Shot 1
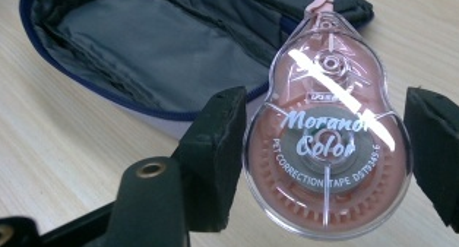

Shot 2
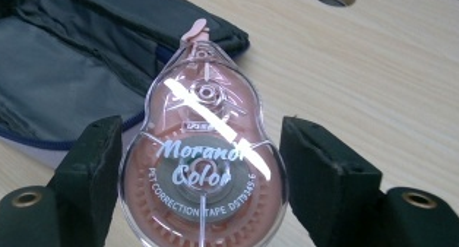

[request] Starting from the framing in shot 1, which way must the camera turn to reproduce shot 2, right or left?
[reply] right
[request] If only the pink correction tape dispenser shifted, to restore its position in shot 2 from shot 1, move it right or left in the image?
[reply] left
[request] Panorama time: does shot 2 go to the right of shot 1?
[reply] yes
